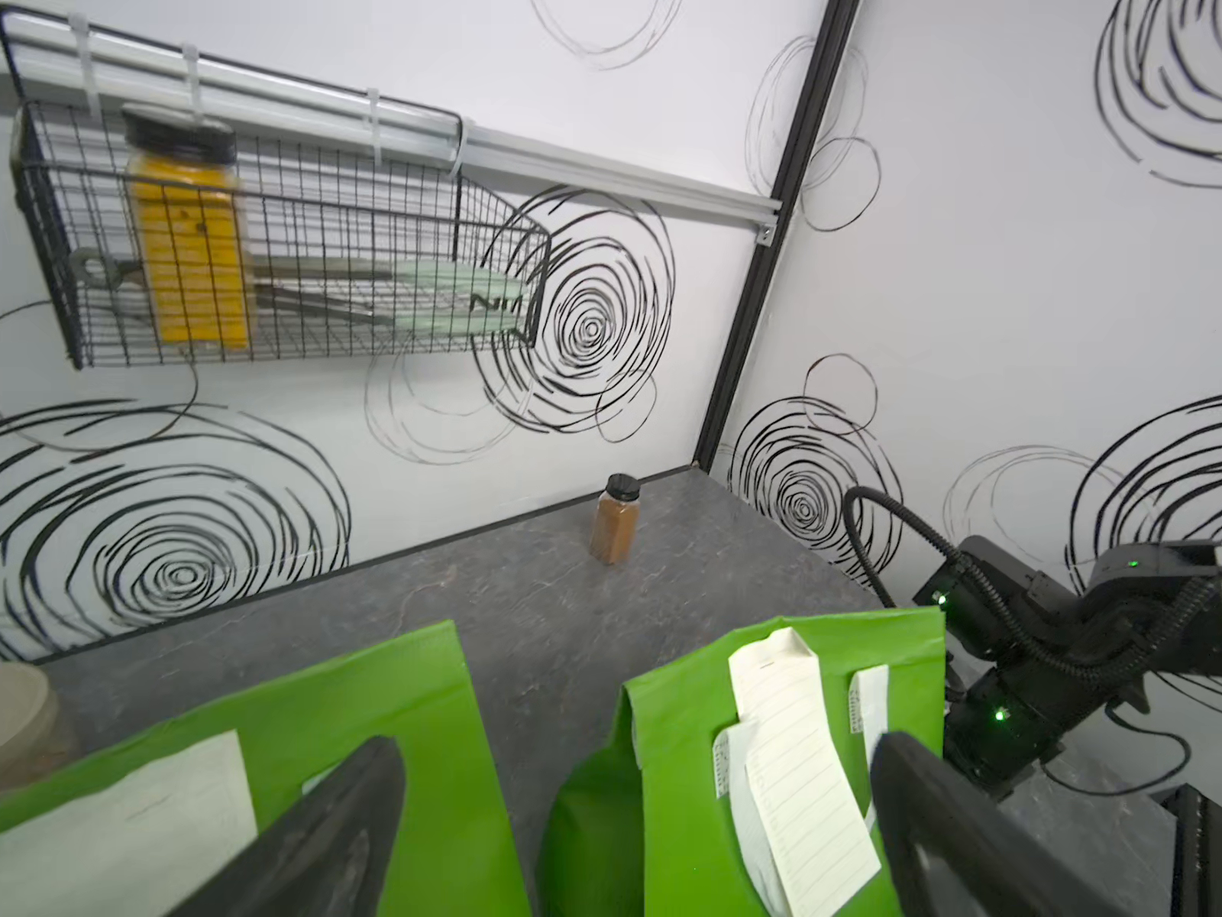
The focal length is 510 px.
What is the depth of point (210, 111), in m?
0.34
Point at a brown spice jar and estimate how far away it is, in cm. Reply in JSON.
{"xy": [615, 523], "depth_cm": 64.2}
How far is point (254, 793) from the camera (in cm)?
20.5
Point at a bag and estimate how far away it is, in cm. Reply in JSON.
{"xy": [640, 848], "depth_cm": 24.4}
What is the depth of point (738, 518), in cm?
83.6
